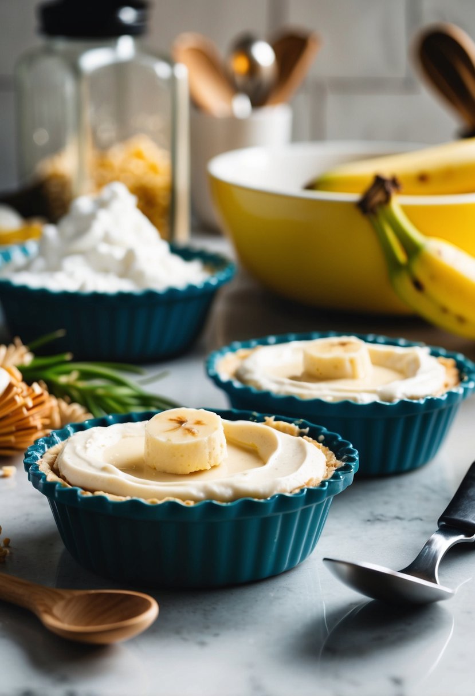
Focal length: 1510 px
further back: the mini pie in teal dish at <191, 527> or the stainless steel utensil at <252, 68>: The stainless steel utensil.
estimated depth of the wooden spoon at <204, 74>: 124.1 cm.
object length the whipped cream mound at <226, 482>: 11.7 cm.
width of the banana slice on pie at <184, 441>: 3.2 cm.
